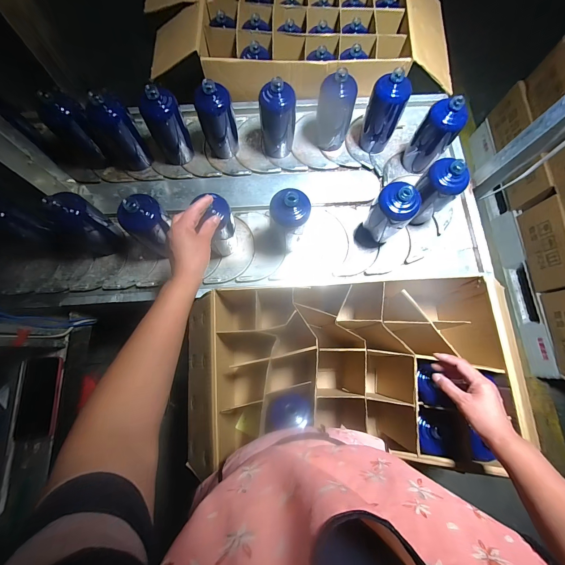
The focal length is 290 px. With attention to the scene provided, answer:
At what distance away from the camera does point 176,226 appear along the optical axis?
0.432 meters

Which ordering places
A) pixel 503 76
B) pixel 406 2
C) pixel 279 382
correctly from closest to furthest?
pixel 279 382, pixel 406 2, pixel 503 76

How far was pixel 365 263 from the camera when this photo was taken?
693 millimetres

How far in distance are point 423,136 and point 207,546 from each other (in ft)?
2.652

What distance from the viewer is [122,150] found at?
68.9cm

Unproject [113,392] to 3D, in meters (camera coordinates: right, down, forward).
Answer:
(-0.185, 0.120, 0.313)

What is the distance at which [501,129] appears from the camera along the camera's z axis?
135.9 cm

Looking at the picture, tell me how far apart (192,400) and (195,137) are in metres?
0.668

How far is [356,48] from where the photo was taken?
2.355 feet

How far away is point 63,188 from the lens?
2.173 feet

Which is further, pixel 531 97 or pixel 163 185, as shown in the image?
pixel 531 97

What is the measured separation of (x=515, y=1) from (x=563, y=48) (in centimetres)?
30.9

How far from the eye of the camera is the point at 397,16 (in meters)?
0.763

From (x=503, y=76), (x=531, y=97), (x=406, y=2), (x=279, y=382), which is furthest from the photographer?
(x=503, y=76)

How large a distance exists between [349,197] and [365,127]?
174 mm

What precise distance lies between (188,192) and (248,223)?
175 mm

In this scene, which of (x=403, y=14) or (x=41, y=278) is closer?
(x=41, y=278)

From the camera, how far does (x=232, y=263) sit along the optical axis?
68.9 cm

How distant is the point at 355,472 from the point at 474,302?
49.4cm

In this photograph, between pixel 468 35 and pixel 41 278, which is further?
pixel 468 35

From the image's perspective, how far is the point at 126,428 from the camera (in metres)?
0.302

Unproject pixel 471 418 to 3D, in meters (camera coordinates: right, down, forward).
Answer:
(0.282, 0.202, 0.426)

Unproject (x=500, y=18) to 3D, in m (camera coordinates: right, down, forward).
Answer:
(0.935, -1.130, 1.225)
